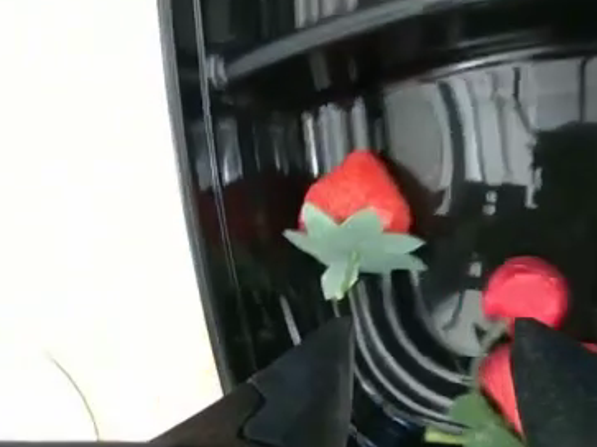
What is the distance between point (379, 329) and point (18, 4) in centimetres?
19.2

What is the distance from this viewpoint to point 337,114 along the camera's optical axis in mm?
169

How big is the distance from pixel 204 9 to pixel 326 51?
35 mm

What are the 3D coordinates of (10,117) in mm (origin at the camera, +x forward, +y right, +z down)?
(243, -117, -43)

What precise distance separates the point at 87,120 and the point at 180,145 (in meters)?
0.096

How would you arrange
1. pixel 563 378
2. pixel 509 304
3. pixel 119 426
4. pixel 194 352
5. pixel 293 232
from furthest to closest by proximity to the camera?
pixel 119 426
pixel 194 352
pixel 293 232
pixel 509 304
pixel 563 378

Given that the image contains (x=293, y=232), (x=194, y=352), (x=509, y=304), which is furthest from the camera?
(x=194, y=352)

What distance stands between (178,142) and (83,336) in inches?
5.03

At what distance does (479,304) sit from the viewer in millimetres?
154

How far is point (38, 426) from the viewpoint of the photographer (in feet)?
0.803

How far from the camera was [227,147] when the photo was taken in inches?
5.91

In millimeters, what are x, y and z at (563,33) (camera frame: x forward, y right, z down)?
(130, 68, -49)

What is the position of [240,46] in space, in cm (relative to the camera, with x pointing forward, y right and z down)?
(14.8, -1.4, -4.7)

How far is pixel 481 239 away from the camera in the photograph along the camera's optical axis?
0.153 meters

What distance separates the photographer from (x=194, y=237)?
0.143m

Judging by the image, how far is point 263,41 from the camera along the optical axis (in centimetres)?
14.2

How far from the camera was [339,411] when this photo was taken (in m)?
0.083

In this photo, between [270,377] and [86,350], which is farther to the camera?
[86,350]

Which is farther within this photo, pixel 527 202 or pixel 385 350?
pixel 385 350

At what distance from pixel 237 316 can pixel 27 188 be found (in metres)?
0.141

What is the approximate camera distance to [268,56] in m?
0.140

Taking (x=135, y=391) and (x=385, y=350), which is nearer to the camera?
(x=385, y=350)
